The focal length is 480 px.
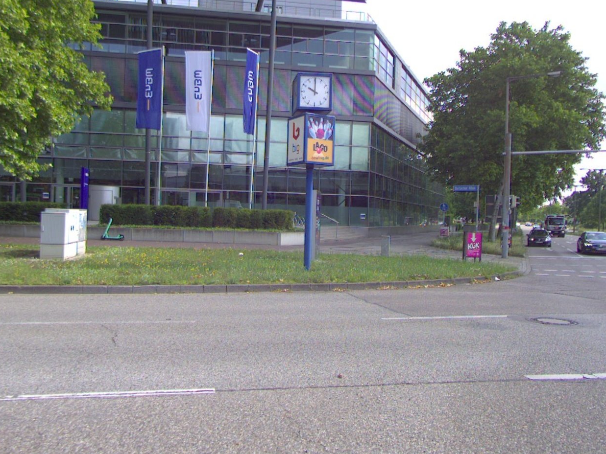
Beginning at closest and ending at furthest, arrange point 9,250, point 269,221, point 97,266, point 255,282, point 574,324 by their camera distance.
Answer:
1. point 574,324
2. point 255,282
3. point 97,266
4. point 9,250
5. point 269,221

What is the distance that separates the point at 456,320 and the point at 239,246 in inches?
674

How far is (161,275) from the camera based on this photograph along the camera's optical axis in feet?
41.9

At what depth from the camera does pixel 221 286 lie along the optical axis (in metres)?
11.5

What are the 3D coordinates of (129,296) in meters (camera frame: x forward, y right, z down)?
(10.35, -3.84, 1.48)

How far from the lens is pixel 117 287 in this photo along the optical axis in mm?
10783

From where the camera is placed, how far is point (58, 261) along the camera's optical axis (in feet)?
53.4

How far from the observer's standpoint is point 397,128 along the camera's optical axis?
4633cm

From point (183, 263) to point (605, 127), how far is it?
31.9 meters

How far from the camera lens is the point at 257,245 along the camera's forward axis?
25.7 meters

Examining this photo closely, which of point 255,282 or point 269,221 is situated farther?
point 269,221

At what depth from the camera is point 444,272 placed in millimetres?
17234

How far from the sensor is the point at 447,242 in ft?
121

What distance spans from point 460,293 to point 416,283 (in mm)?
1327

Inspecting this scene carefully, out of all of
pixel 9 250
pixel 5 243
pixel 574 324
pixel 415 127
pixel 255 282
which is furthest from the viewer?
pixel 415 127

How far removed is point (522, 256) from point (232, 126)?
2265 cm

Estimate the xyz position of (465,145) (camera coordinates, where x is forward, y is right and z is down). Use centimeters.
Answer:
(3428, 1104, -542)

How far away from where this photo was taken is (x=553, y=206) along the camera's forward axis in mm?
64306

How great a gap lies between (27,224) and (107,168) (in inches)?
752

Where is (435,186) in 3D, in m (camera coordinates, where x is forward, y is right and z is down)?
(37.87, 9.98, -3.03)

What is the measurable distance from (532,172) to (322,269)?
38559mm

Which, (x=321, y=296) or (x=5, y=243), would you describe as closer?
(x=321, y=296)

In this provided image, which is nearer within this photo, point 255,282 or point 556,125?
point 255,282
